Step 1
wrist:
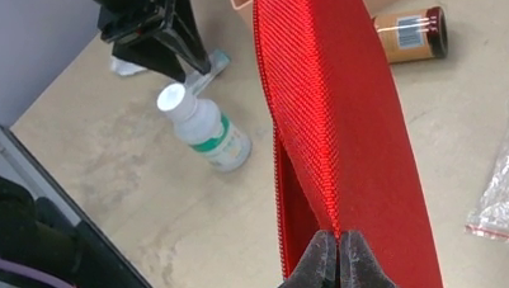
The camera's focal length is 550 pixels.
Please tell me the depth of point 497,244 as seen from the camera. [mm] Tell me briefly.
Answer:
Looks like 392 millimeters.
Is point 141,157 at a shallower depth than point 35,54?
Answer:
Yes.
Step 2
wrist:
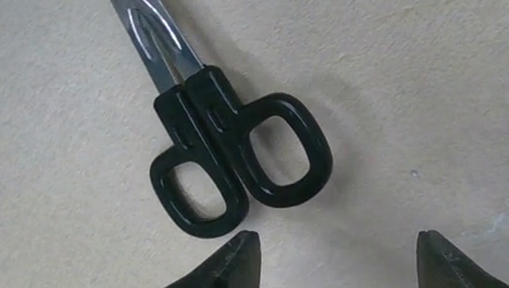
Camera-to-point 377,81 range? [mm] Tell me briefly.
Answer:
Point 377,81 sits about 171 millimeters away.
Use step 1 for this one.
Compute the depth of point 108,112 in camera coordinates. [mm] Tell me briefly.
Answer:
Approximately 690 millimeters.
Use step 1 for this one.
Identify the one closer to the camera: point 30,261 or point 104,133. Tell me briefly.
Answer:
That's point 30,261.
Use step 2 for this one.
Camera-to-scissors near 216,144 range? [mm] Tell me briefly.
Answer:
Depth: 180 millimeters.
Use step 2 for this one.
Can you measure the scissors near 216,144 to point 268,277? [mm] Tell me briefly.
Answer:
About 51 millimeters, straight-line.
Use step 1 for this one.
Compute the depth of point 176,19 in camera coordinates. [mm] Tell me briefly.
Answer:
Approximately 561 millimeters.
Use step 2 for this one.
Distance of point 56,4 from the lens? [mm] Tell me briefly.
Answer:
The camera is 183 millimeters from point 56,4.
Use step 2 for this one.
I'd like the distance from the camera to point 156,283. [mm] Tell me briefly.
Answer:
201 millimeters from the camera.
